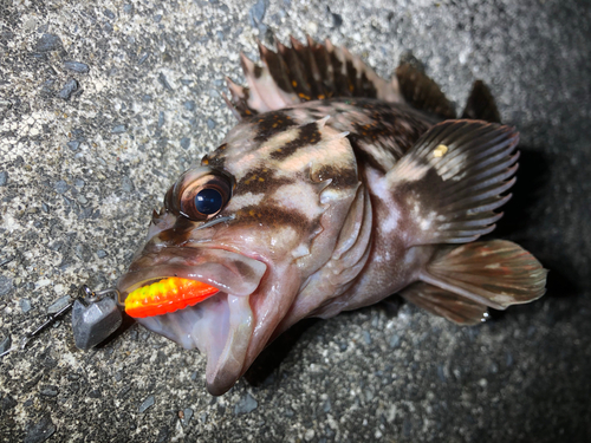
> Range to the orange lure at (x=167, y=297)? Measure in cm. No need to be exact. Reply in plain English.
That's 14 cm.
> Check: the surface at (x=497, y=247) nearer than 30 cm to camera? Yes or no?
Yes.
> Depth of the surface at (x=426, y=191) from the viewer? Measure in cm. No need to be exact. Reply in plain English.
I'd estimate 17 cm.
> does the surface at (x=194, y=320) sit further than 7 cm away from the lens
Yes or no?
Yes.
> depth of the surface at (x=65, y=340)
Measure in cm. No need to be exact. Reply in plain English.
18 cm.
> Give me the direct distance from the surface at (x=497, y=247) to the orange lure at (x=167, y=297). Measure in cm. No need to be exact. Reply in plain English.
It's about 11 cm.
